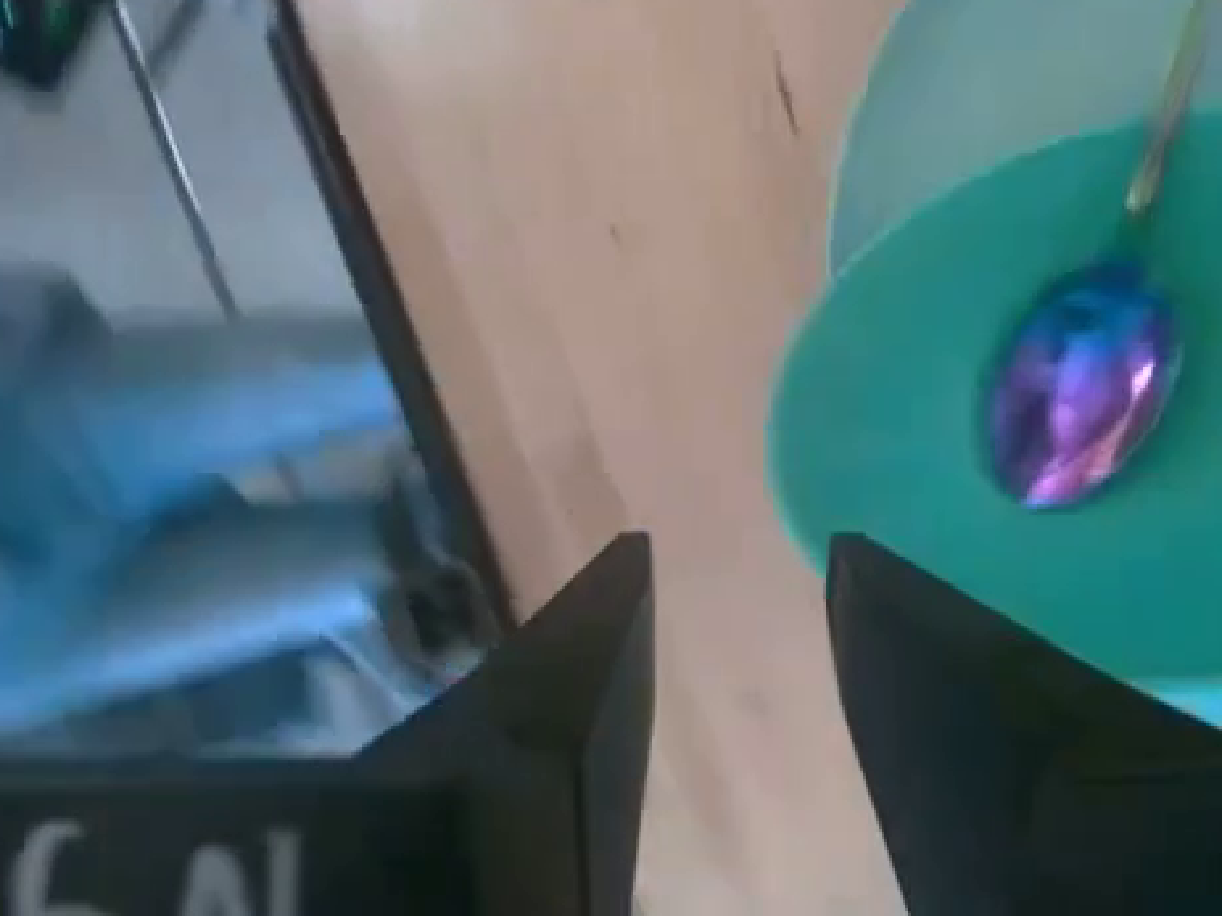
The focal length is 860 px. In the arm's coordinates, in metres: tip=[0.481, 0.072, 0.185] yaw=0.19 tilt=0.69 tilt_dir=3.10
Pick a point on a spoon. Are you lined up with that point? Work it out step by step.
Spoon: pixel (1088, 373)
Going straight down, the gripper lands at: (1090, 402)
Gap right in the image ≈ 0.005 m
Gap up in the image ≈ 0.012 m
Image right, in the arm's axes = (cos(yaw), sin(yaw)) = (cos(0.19), sin(0.19)) = (0.982, 0.189)
Image up, in the arm's axes = (-sin(yaw), cos(yaw)) = (-0.189, 0.982)
Move = gap right * image right + gap up * image up = 0.005 * (0.982, 0.189) + 0.012 * (-0.189, 0.982) = (0.003, 0.013) m
Target = tip + move = (0.481, 0.072) + (0.003, 0.013) = (0.484, 0.085) m
Length of the move = sqrt(0.003^2 + 0.013^2) = 0.013 m
Lined up (within 0.02 m)? 0.013 < 0.02, so yes
